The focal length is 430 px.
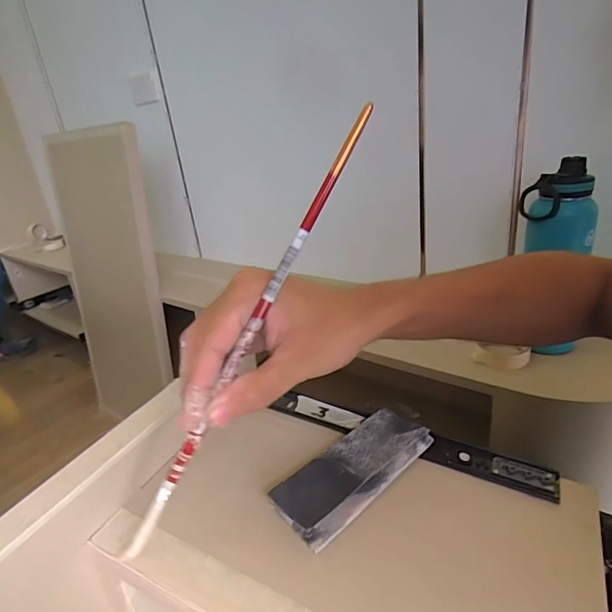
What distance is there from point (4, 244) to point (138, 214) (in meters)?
1.164

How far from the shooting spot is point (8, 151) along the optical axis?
1762 mm

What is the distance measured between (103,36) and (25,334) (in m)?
1.337

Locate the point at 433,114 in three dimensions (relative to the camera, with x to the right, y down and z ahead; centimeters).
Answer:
(19.2, -28.8, 64.5)

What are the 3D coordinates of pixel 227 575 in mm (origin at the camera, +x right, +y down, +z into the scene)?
(-43, 147, 235)

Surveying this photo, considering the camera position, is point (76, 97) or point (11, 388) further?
point (11, 388)

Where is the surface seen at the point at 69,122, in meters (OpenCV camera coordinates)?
(-0.877, -0.679, 1.594)

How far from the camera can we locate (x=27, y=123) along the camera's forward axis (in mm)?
1677

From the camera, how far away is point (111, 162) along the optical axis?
1.080 meters

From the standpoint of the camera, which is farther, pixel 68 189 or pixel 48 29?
pixel 48 29

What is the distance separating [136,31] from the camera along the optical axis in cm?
119.2

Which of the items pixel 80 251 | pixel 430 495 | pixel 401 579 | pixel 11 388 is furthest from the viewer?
pixel 11 388

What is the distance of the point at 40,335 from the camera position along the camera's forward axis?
2.038 m

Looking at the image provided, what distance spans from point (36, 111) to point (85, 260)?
2.470 ft

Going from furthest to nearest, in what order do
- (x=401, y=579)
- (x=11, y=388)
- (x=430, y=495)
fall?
(x=11, y=388)
(x=430, y=495)
(x=401, y=579)

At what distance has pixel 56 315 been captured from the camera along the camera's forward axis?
1765 millimetres

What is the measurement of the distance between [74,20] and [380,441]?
1.590m

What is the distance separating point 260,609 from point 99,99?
1.654m

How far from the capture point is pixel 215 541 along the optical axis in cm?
25.2

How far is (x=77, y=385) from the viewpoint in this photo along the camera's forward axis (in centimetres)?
172.8

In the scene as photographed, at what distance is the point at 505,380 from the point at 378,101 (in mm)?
521

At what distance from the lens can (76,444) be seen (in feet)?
4.664

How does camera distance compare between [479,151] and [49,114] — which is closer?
[479,151]
